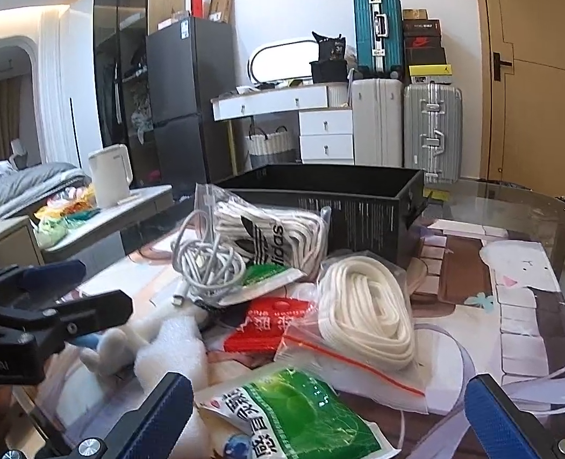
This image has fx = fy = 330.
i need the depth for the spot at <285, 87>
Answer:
79.6 inches.
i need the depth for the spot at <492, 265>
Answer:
10.0 inches.
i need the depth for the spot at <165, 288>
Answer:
11.1 inches.
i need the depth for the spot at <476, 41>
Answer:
69.3 inches.
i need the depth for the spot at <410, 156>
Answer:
72.3 inches.
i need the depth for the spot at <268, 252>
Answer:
9.3 inches.
